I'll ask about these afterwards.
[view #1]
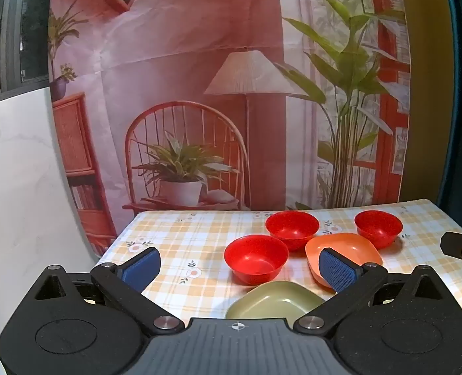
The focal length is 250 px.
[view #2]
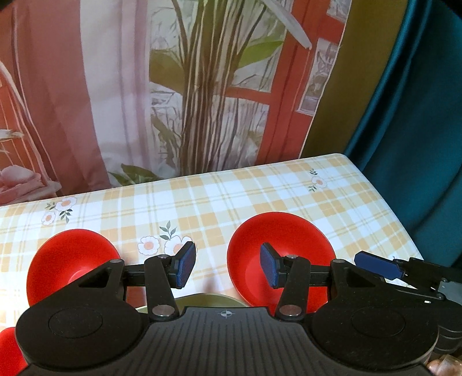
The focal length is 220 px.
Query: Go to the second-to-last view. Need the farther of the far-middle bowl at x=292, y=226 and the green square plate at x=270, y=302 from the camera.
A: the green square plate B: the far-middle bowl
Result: B
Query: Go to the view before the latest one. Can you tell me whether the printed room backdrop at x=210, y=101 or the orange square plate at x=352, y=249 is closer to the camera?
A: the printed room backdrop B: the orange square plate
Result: B
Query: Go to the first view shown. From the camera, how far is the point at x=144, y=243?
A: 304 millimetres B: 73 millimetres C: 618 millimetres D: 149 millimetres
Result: C
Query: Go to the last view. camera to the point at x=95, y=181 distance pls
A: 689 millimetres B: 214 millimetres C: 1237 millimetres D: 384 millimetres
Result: D
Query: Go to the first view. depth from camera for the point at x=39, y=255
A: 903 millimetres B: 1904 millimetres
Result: A
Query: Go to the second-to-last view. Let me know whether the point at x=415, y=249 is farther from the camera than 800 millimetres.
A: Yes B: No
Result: B
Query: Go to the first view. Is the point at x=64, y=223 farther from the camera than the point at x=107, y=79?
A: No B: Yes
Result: B
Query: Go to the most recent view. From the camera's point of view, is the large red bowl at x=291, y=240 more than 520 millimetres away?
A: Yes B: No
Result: B
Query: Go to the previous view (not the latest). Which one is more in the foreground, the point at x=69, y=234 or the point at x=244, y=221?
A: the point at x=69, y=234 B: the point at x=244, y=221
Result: B
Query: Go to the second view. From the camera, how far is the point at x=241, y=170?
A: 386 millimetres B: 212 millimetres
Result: A
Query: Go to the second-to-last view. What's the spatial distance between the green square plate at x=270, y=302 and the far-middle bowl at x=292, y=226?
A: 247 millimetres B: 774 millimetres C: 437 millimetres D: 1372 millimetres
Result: A
